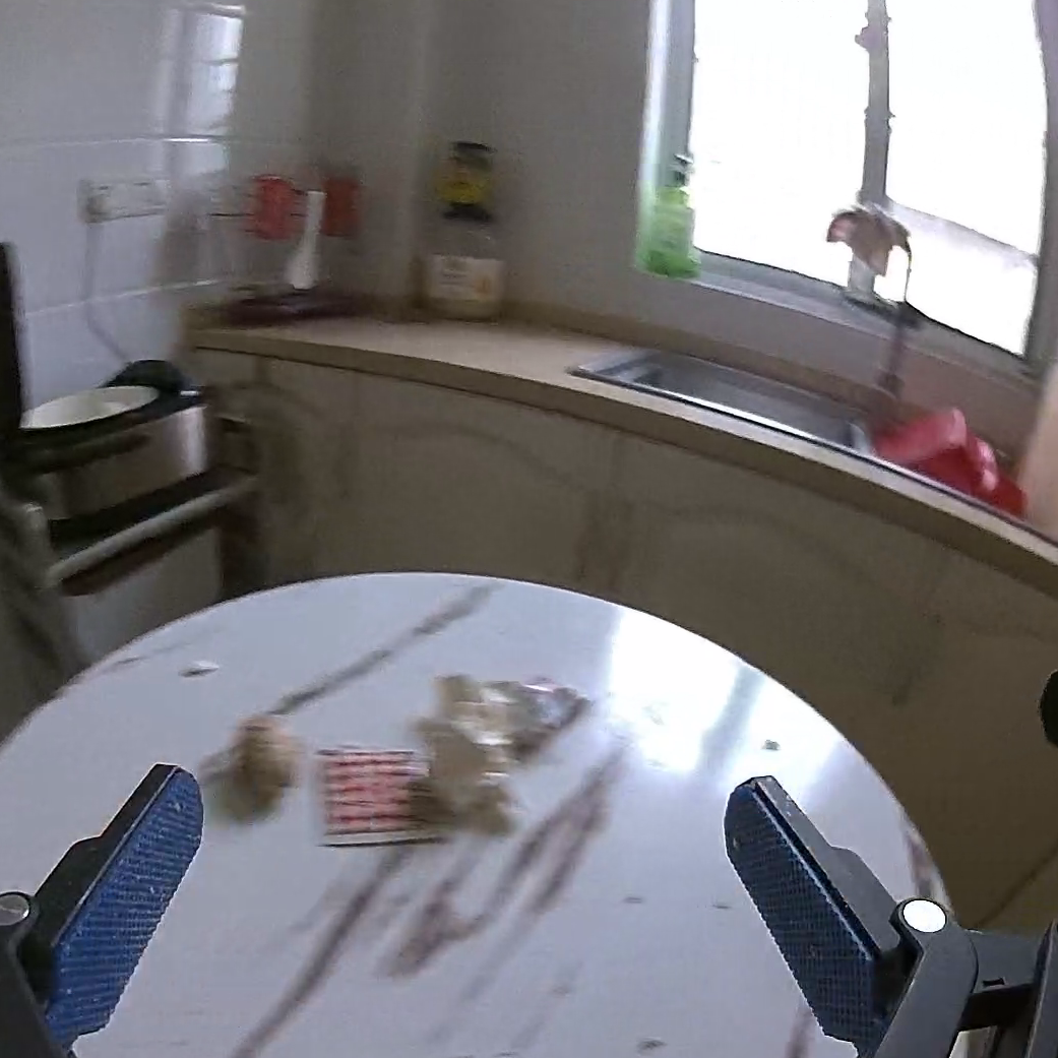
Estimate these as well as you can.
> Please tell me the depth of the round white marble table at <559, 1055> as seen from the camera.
approximately 22.3 cm
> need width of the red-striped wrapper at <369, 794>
approximately 5.1 cm
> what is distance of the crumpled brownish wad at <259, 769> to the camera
approximately 34.4 cm
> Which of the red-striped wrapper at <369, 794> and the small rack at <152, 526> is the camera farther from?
the small rack
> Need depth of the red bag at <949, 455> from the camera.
approximately 74.3 cm
